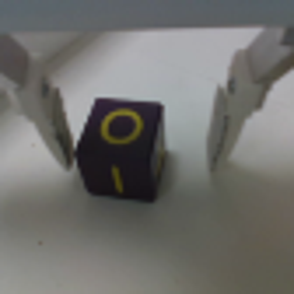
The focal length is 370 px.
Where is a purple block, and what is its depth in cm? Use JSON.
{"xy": [120, 148], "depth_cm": 15.2}
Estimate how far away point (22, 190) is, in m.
0.185
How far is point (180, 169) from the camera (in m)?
0.187
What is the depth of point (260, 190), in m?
0.177
